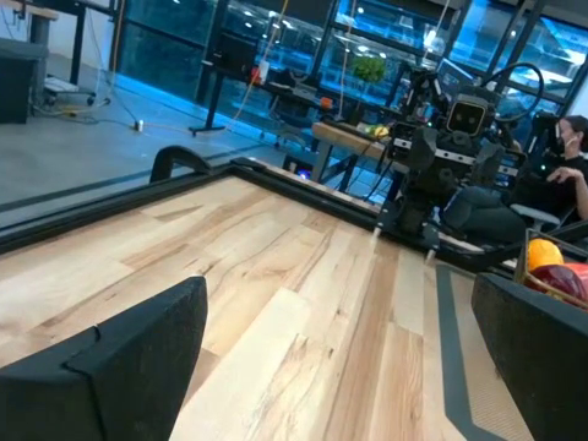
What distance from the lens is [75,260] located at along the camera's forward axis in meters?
0.396

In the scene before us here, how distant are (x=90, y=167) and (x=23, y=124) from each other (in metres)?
0.947

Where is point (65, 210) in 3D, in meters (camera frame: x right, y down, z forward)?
(-0.260, -0.012, 0.457)

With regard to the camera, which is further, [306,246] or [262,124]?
[262,124]

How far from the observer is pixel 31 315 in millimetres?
314

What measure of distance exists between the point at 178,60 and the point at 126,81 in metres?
0.782

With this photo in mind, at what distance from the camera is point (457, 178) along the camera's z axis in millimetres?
591

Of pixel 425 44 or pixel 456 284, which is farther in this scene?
pixel 425 44

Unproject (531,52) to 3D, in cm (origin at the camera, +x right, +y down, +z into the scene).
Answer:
(284.7, -202.1, 466.8)

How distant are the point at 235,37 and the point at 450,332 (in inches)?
185.90

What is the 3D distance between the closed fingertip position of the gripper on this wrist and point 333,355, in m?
0.297

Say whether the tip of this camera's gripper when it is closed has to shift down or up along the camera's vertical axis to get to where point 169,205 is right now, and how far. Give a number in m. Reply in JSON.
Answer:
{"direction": "up", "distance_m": 0.042}

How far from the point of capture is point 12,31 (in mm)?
3403

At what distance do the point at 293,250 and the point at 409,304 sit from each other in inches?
7.02

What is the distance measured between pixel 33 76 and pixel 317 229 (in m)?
3.745

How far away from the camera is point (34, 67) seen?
10.838 feet

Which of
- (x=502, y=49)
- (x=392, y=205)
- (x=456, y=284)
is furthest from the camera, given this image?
(x=502, y=49)

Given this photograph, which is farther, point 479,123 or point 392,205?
point 392,205

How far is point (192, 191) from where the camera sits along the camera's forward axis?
66.8cm

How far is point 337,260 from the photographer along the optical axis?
596mm

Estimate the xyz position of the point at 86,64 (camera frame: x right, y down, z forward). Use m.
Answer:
(-2.480, -1.867, 4.794)

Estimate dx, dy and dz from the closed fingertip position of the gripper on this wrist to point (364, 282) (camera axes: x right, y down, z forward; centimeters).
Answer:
(8.6, 6.7, 44.4)

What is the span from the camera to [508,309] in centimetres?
8.8

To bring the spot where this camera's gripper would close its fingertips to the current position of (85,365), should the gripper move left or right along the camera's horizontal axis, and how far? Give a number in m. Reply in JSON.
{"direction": "left", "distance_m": 0.045}

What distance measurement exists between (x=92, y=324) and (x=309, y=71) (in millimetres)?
4798

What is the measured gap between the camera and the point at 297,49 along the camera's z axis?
15.405ft

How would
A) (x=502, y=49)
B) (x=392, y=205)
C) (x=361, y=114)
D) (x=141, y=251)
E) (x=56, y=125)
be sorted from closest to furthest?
(x=141, y=251) < (x=392, y=205) < (x=361, y=114) < (x=56, y=125) < (x=502, y=49)
